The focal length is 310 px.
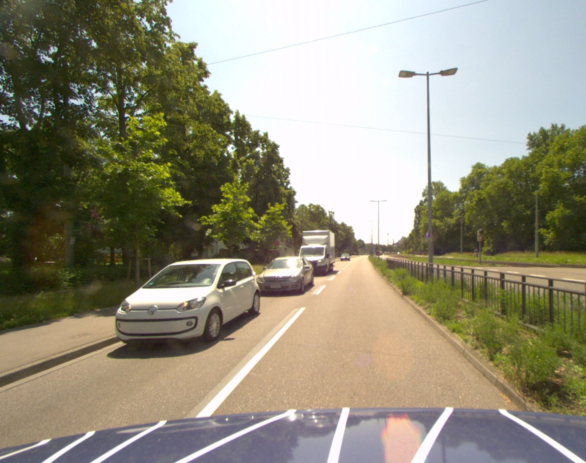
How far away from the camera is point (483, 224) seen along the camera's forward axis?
5964cm

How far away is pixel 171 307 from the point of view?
550cm

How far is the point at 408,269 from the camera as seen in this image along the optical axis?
562 inches

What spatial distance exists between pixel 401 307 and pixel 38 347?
7910 millimetres

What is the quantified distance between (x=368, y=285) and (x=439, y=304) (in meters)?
8.07

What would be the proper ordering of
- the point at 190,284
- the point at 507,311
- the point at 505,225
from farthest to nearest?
1. the point at 505,225
2. the point at 190,284
3. the point at 507,311

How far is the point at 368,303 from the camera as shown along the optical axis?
30.8ft

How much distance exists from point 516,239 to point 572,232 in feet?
32.6

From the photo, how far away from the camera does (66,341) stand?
642 centimetres

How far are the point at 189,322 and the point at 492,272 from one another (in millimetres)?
21807

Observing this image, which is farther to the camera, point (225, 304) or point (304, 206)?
point (304, 206)

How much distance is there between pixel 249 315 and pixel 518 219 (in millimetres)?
63386

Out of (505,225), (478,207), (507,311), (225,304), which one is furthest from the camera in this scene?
(478,207)

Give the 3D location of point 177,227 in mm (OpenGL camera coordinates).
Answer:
(-8335, 200, -25031)

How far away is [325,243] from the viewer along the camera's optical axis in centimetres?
2295

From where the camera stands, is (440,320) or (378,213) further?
(378,213)

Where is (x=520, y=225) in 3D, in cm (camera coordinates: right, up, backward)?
(4715, 150, -5612)

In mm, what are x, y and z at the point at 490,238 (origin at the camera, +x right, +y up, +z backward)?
(44401, -1464, -61908)

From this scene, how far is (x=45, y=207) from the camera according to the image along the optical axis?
13283 millimetres

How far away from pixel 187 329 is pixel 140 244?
8738 mm

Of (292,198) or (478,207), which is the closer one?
(292,198)

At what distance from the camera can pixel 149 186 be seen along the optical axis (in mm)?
11000

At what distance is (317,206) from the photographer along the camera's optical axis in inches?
2544
